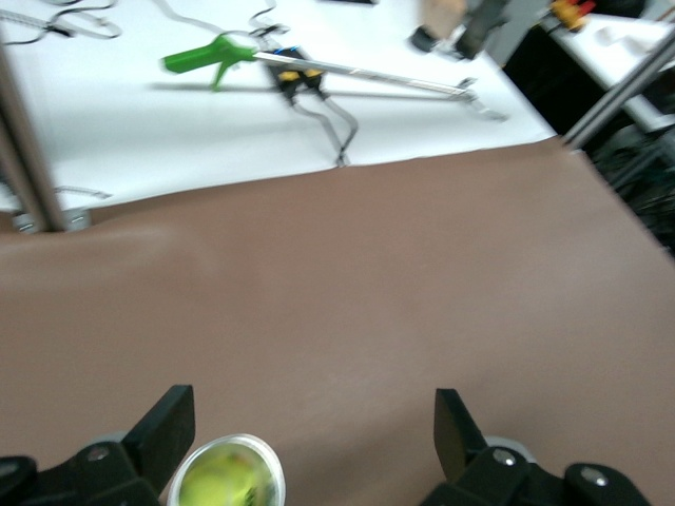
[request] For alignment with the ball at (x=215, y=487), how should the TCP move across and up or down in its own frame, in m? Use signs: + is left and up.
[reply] (0.082, -0.118)
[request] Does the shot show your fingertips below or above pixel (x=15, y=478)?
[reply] above
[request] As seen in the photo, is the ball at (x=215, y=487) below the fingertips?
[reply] yes
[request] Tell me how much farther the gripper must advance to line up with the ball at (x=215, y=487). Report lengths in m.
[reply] 0.123
